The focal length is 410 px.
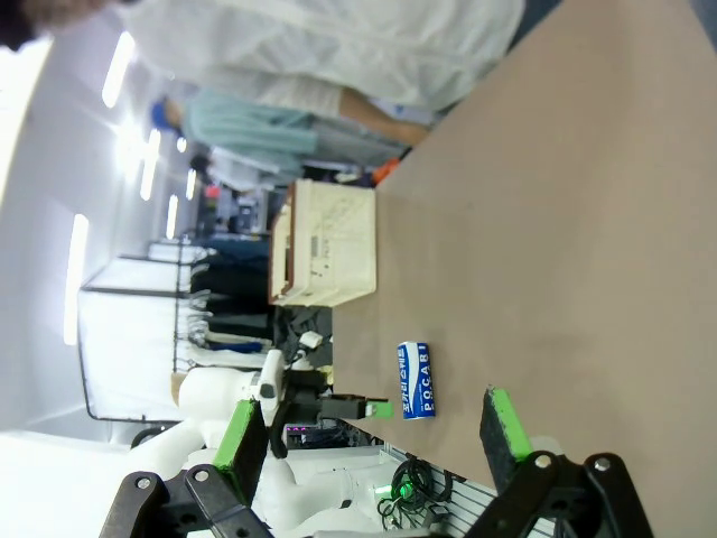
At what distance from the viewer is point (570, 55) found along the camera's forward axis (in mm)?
387

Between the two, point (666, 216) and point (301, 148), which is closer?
point (666, 216)

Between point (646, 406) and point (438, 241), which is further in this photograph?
point (438, 241)

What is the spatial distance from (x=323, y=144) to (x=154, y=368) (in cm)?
152.4

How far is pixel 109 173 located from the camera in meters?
2.95

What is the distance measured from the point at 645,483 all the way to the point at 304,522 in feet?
2.88

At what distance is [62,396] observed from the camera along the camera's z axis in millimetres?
2036

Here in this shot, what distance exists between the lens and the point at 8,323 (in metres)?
1.74

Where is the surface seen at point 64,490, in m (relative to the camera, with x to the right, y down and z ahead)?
(-1.284, 0.956, 1.267)

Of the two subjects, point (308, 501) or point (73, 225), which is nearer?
point (308, 501)

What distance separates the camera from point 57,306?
7.147ft

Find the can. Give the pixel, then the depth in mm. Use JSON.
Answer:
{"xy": [416, 381], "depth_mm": 664}

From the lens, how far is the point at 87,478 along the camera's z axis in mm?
1323

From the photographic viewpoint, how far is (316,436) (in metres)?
2.73

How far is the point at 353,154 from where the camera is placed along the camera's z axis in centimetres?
184.0

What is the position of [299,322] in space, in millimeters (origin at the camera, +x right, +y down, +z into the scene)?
(-274, 238, 1920)

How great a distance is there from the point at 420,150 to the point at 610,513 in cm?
75.1

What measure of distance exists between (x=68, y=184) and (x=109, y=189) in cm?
51.0
